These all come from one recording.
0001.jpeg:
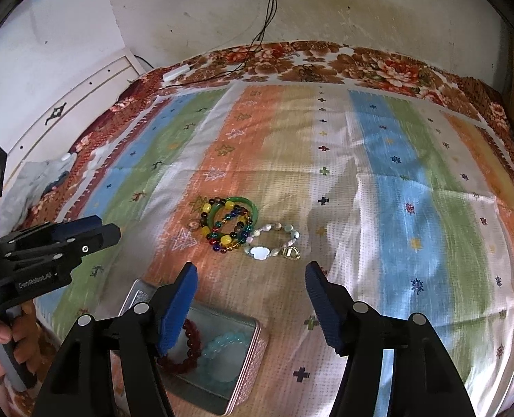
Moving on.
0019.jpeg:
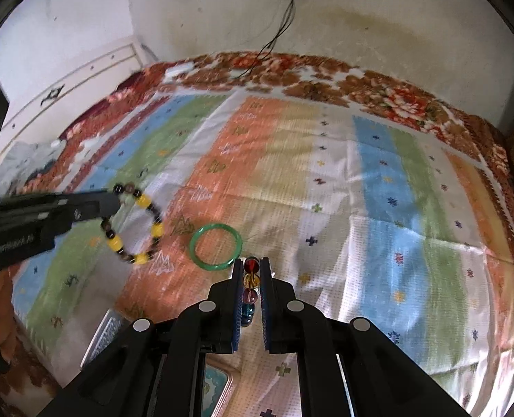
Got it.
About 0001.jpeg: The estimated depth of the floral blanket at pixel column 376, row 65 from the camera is 58.2 cm.
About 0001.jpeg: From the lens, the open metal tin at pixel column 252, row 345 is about 13.7 cm away.
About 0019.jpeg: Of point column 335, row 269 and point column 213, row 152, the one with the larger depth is point column 213, row 152.
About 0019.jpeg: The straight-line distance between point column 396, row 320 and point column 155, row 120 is 71.2 cm.
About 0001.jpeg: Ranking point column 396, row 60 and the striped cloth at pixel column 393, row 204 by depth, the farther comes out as point column 396, row 60.
